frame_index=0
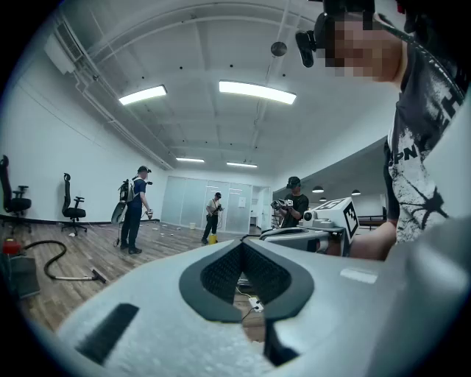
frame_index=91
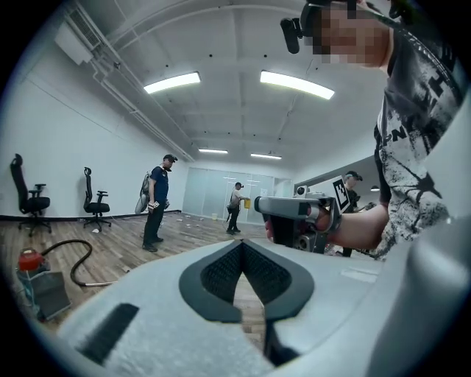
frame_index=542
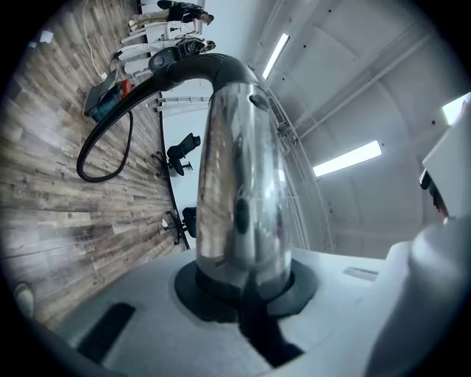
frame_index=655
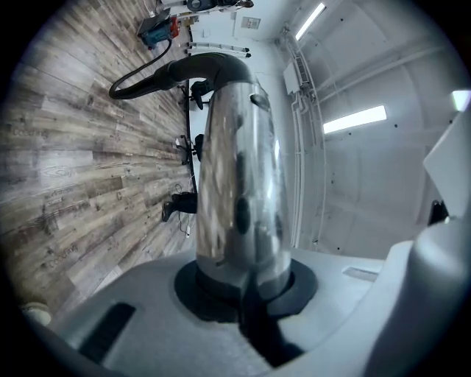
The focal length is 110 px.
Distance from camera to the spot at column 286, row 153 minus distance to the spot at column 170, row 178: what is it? about 1.40 m
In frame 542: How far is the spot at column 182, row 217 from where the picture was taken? about 2.37 m
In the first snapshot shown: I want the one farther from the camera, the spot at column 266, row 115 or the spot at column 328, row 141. the spot at column 266, row 115
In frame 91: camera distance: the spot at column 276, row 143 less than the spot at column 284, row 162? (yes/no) yes
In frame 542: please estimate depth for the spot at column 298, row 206 about 2.42 m
